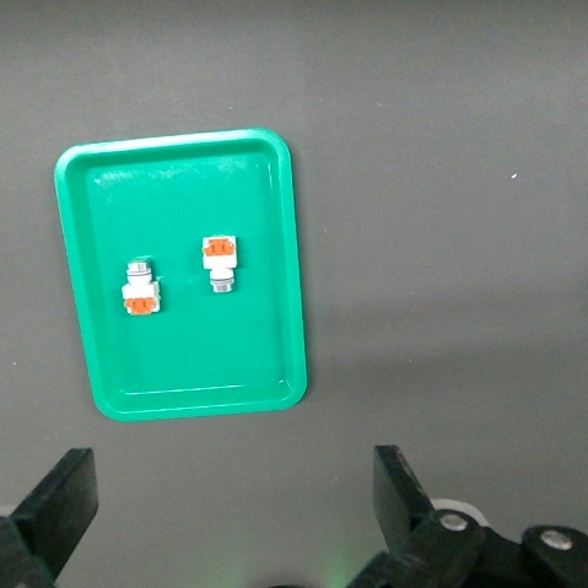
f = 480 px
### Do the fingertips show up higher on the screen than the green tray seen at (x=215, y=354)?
No

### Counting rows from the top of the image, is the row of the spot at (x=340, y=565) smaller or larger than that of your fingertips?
Larger

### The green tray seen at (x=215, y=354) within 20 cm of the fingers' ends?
No

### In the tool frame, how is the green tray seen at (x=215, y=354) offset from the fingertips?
Left 5.5 cm, down 4.6 cm and forward 43.2 cm

